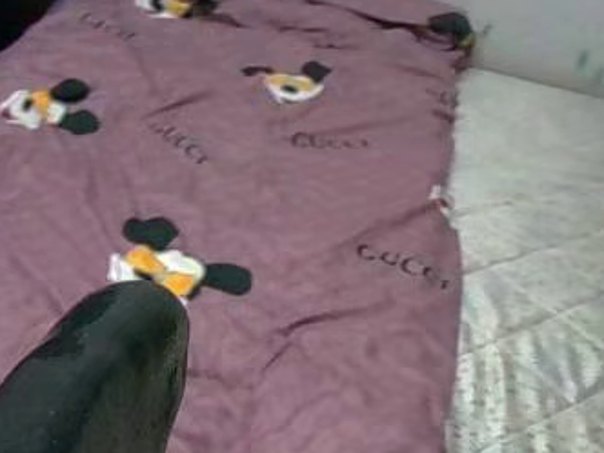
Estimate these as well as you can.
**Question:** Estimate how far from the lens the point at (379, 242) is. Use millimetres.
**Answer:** I'd estimate 761 mm.

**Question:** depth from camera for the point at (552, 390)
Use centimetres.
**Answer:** I'd estimate 64.3 cm.

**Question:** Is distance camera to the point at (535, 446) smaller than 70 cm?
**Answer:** Yes.

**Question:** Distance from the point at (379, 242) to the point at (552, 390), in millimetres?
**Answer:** About 229 mm, straight-line.

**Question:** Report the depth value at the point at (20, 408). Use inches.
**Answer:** Depth: 2.7 in.

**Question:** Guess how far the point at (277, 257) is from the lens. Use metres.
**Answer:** That's 0.720 m.

